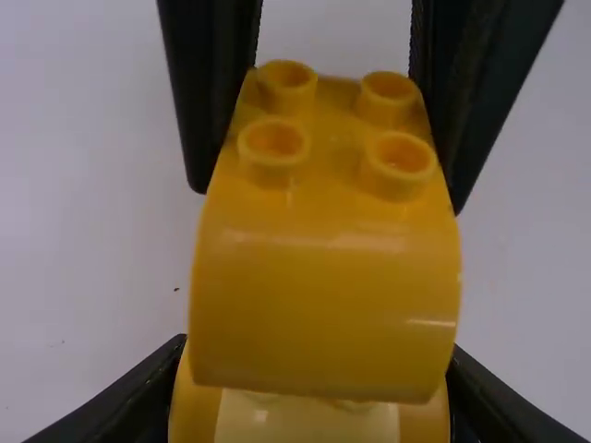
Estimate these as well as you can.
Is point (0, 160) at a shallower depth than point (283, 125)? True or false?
False.
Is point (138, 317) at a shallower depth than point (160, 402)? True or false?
False.
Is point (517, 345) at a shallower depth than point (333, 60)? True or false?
True.
